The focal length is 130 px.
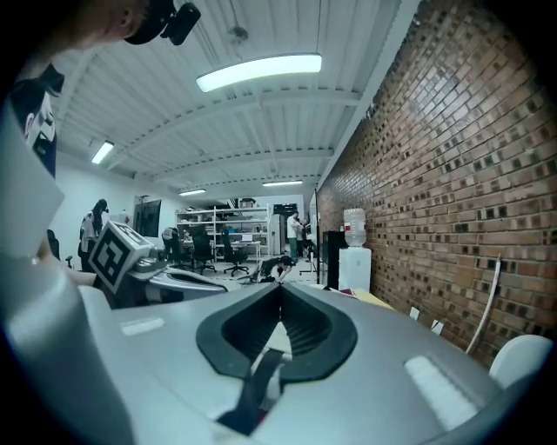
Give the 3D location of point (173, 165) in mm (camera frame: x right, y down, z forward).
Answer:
(-3016, -1509, 2886)

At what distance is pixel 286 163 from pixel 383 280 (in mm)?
3301

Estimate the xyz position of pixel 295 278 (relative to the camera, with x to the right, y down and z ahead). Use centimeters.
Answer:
(29.2, 129.0, 271.6)

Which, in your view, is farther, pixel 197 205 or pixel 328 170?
pixel 197 205

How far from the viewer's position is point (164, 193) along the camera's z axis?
3.71 meters

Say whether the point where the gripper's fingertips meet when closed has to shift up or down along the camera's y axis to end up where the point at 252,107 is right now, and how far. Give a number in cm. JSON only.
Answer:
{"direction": "up", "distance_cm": 152.2}

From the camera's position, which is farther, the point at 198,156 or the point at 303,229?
the point at 303,229

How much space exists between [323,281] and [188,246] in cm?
364.3

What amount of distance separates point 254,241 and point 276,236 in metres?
1.45

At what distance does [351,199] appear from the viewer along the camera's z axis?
193.2 centimetres

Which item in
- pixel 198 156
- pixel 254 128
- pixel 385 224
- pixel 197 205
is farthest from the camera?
pixel 197 205

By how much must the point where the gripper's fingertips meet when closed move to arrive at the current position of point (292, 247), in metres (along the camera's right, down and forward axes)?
(0.367, 0.871, 4.208)

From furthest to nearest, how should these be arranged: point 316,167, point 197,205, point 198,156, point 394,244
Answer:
point 197,205 > point 316,167 > point 198,156 > point 394,244

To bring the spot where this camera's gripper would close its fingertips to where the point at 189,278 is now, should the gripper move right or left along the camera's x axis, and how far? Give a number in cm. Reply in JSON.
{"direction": "left", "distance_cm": 14.2}

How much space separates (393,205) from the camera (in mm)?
1002

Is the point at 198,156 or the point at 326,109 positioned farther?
the point at 198,156

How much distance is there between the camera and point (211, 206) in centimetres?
496.5

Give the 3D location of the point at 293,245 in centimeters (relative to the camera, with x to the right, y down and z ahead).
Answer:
(38.8, 86.4, 431.1)

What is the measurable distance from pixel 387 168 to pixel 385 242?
2.425 ft

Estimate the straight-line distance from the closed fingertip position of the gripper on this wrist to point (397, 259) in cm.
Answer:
138.6

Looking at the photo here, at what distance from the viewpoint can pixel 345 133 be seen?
1831 mm

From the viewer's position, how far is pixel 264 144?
2.56 metres

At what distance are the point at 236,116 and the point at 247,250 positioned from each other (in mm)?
3794

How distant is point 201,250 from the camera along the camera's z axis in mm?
3176

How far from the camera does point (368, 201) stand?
1.44 m

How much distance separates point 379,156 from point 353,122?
32.39 inches

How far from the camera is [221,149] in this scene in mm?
2587
